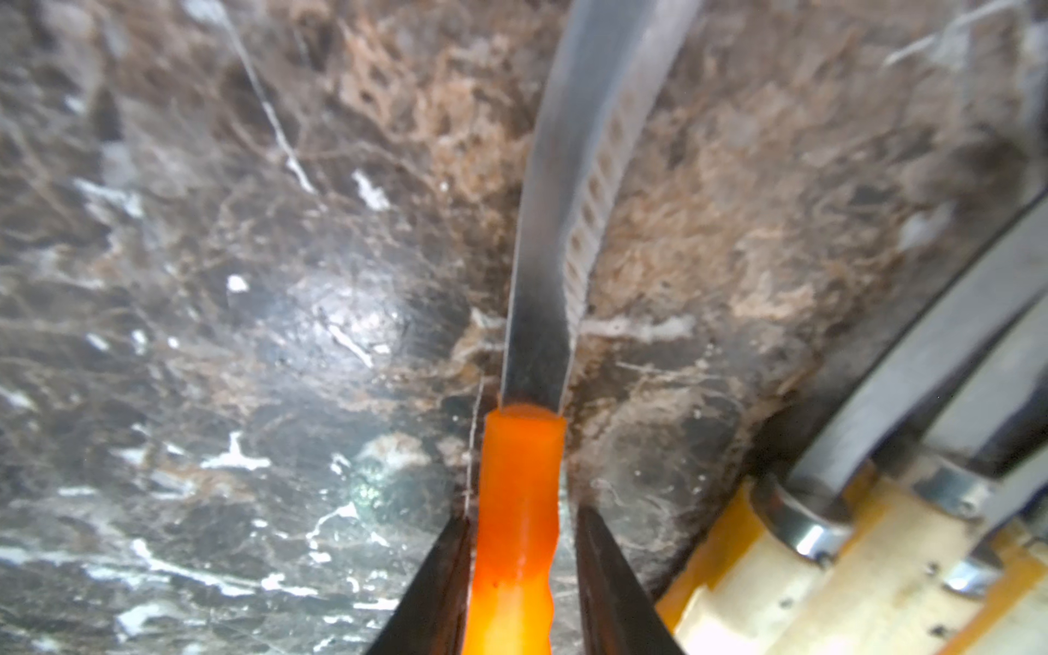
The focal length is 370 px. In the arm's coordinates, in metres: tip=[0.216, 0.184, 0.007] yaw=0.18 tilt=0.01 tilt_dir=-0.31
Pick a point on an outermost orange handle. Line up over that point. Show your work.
Outermost orange handle: at (507, 588)
Spot straight below the gripper: (524, 534)
Gap right in the image ≈ -0.004 m
Gap up in the image ≈ 0.012 m (measured parallel to the ground, though from here the point appears below the landing spot)
Image right, in the arm's axes = (cos(yaw), sin(yaw)) = (cos(0.18), sin(0.18)) = (0.984, 0.179)
Image up, in the arm's axes = (-sin(yaw), cos(yaw)) = (-0.179, 0.984)
Move = gap right × image right + gap up × image up = -0.004 × (0.984, 0.179) + 0.012 × (-0.179, 0.984) = (-0.006, 0.011) m
New position = tip + move = (0.216, 0.184) + (-0.006, 0.011) = (0.210, 0.195) m
Length of the move = √((-0.006)² + 0.011²) = 0.013 m
Lined up before moving (within 0.02 m)? 0.013 < 0.02, so yes
